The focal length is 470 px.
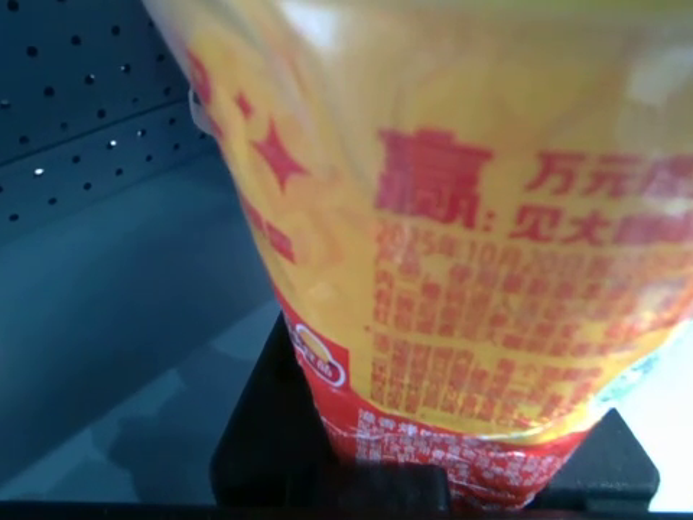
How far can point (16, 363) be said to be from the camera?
284mm

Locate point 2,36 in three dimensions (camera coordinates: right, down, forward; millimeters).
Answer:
(-189, -122, 270)

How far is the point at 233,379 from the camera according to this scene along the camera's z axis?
29.5 cm

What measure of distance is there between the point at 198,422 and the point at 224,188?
196 mm

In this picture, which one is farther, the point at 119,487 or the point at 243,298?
the point at 243,298

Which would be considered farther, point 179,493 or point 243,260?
point 243,260

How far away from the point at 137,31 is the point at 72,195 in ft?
0.41

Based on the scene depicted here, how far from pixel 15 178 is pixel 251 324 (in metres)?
0.18

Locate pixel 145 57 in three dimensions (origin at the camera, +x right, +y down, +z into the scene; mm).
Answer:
(-137, -139, 334)

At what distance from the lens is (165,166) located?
0.40m

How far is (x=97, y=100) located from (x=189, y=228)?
10.5cm

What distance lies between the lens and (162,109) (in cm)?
36.7

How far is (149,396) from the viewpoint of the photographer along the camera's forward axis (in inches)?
11.07

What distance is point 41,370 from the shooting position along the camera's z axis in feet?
0.93

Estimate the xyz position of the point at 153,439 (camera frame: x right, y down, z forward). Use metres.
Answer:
(-0.106, 0.099, 0.266)

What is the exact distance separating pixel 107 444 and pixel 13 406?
5.7 cm

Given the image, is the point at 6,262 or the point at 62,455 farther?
the point at 6,262

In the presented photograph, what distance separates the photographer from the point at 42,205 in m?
0.34

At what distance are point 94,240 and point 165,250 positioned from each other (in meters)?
0.05

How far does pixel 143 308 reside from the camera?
0.32 m

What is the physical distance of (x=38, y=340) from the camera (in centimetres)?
29.5
